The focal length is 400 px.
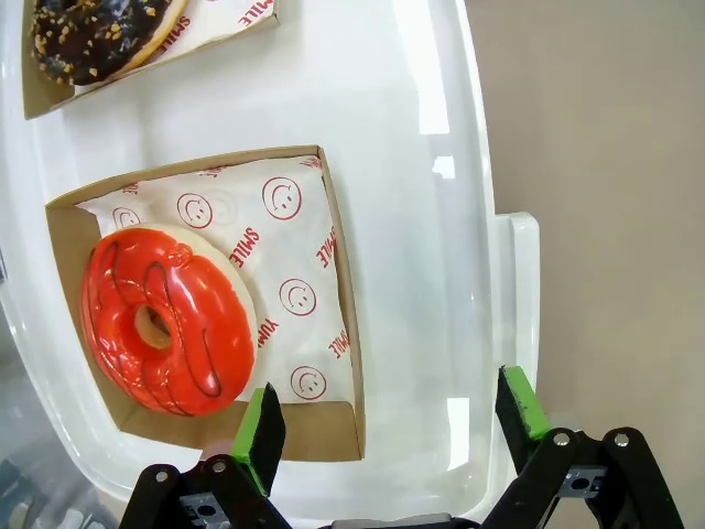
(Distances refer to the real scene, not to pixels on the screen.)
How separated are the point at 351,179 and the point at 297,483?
0.17 meters

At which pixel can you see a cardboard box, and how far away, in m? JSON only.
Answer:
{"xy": [321, 332], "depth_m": 0.177}

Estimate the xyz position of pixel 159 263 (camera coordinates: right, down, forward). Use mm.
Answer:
(-76, -3, 146)

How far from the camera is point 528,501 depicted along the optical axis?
70 mm

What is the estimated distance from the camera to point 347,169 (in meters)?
0.16

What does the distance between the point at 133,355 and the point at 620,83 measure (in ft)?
0.81

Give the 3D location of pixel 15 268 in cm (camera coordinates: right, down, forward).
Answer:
(-21.7, -0.1, 19.3)

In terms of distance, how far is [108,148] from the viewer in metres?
0.17

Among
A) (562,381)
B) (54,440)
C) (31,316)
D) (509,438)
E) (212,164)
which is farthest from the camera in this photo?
(54,440)

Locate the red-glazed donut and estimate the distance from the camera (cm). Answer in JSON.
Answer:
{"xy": [166, 320], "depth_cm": 15.0}

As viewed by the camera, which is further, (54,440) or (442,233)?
(54,440)

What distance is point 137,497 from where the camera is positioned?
0.08 meters

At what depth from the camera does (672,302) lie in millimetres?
156

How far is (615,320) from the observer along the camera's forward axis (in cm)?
16.4

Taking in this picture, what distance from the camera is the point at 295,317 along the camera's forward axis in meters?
0.18

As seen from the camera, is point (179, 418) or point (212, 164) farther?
point (179, 418)

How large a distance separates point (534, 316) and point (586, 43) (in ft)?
0.39

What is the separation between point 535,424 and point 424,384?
81 millimetres

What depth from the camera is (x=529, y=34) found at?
134 mm
